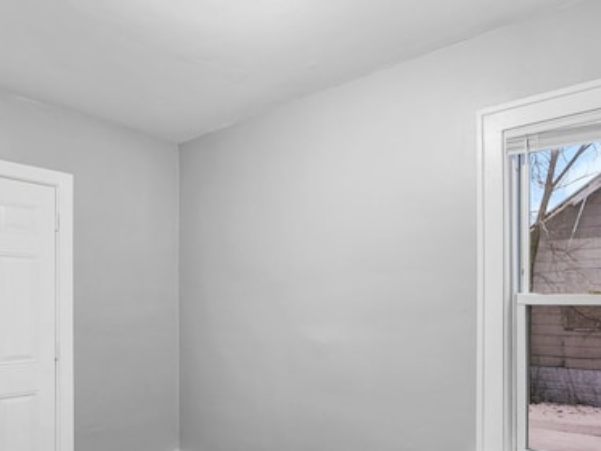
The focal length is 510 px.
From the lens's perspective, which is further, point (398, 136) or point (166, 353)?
point (166, 353)

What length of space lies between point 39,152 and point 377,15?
219cm

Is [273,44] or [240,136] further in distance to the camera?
[240,136]

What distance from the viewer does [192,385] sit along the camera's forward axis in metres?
3.64

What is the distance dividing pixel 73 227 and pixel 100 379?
100 centimetres

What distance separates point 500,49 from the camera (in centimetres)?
231

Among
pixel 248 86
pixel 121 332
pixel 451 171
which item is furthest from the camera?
pixel 121 332

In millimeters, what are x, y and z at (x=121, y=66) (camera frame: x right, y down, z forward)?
(-914, -807, 2756)

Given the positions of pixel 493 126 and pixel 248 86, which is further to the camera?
pixel 248 86

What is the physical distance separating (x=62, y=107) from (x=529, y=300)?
294 centimetres

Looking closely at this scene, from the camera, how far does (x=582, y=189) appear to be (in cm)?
217

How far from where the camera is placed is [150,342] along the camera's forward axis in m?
3.64

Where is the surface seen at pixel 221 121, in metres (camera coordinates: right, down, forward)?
(-0.52, -0.68, 3.52)

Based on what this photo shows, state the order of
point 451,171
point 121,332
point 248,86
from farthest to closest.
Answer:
1. point 121,332
2. point 248,86
3. point 451,171

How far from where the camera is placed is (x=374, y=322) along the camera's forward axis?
2.63 m

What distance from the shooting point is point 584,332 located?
2113 millimetres

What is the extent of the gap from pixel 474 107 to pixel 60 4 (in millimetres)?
1812

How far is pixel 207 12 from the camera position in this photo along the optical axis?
2.22 meters

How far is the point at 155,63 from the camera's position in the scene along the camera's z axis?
107 inches

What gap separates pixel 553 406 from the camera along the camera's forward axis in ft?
7.10

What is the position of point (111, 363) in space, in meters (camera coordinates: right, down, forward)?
(-1.25, 0.93, 3.42)

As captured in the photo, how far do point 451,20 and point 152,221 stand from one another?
2.44 meters

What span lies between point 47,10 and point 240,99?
1147 millimetres
